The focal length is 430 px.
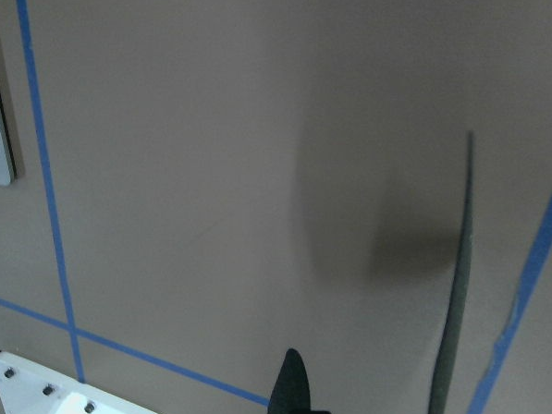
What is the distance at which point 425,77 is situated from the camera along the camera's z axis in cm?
24.9

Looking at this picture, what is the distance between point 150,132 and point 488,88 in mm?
236

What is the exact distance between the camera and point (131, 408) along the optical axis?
0.483 meters

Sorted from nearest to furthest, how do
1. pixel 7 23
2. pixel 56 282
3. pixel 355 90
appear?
pixel 355 90 < pixel 7 23 < pixel 56 282

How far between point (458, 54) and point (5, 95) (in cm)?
36.1

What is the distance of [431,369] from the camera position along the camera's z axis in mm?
330

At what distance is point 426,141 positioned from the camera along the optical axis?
0.264 meters

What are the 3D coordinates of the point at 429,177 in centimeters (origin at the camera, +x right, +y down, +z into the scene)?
(9.8, -1.9, 27.2)

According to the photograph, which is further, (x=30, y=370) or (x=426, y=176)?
(x=30, y=370)

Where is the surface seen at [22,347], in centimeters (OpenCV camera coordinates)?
(-31.1, 17.3, 52.1)

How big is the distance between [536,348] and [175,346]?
31.0 centimetres

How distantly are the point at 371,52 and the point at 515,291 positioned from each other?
182mm

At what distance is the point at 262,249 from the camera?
339 millimetres

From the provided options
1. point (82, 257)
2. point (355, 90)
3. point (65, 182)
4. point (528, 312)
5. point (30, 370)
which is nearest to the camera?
point (355, 90)

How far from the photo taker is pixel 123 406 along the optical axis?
485mm

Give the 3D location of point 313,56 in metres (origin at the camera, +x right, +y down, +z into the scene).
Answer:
(0.024, -0.094, 0.266)

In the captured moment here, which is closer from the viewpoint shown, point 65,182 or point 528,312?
point 528,312

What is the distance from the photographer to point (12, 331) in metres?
0.513

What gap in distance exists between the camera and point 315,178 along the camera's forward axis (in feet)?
0.980

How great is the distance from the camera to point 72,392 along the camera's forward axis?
0.497 meters

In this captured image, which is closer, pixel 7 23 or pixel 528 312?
pixel 528 312

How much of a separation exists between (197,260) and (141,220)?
2.38 inches

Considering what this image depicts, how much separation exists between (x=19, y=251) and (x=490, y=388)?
457 millimetres
